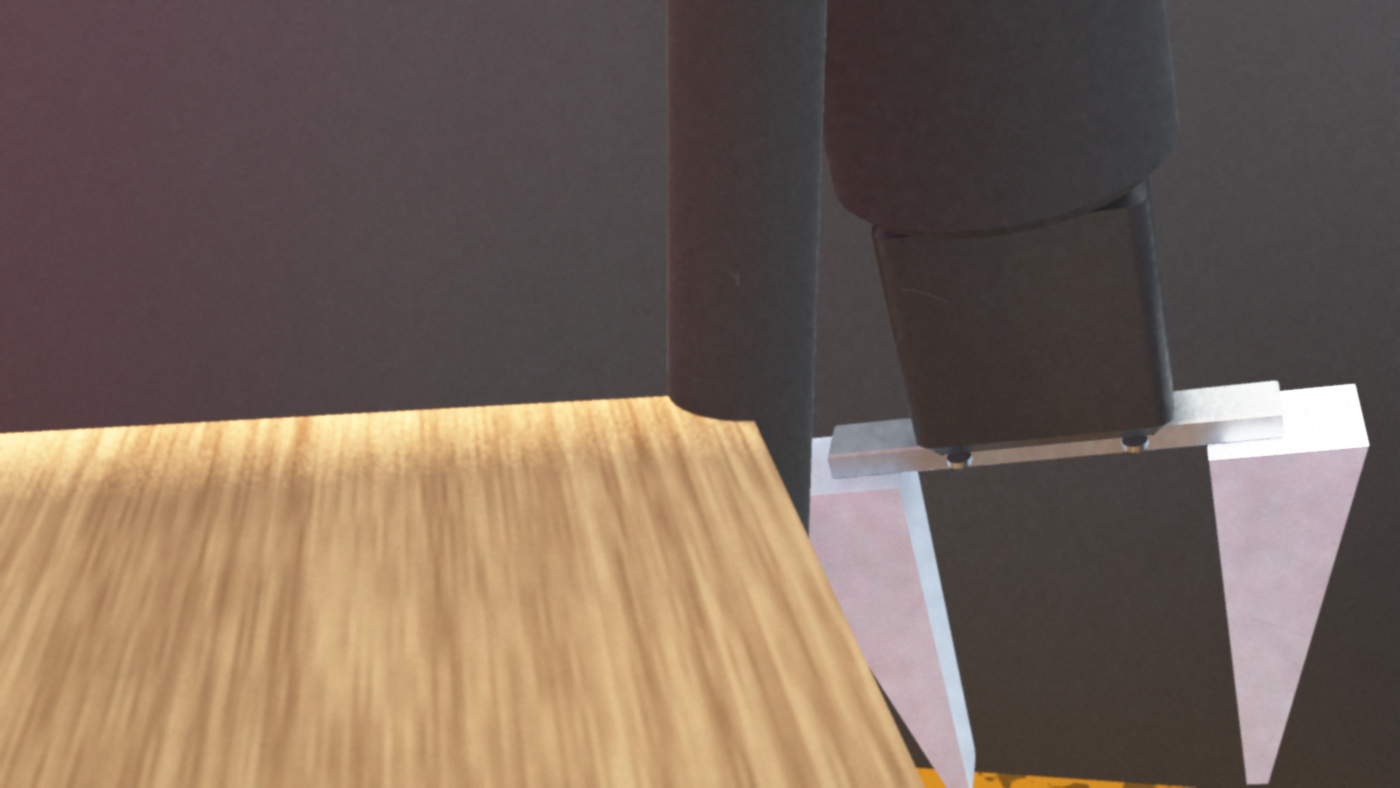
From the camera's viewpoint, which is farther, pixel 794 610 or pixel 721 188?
pixel 721 188

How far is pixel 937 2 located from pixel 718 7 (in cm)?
6.4

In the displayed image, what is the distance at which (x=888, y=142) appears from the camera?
29.1 cm

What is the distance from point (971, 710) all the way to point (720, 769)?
1.465 feet

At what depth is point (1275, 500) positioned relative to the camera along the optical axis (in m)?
0.334

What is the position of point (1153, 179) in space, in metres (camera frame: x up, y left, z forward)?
(0.064, -0.136, 0.519)

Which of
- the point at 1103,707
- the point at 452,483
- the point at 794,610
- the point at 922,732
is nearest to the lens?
the point at 794,610

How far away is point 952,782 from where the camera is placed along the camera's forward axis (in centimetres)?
39.3

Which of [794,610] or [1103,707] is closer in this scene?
[794,610]

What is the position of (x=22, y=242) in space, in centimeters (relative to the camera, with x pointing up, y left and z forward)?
(5.0, 22.4, 56.9)

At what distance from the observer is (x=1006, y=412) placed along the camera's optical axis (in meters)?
0.331

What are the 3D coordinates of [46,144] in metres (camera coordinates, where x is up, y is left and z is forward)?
(0.080, 0.210, 0.555)

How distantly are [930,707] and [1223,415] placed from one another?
9.5 cm

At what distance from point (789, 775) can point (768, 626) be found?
28mm

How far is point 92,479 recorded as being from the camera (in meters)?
0.225

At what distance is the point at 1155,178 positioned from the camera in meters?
0.519

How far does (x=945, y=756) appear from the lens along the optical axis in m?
0.388

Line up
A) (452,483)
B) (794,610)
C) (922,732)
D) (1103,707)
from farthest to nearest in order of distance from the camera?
(1103,707) → (922,732) → (452,483) → (794,610)

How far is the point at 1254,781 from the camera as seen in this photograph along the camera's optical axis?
37.6cm

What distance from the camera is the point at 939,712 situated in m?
0.381

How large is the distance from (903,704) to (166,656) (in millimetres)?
226

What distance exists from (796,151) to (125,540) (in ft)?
0.324
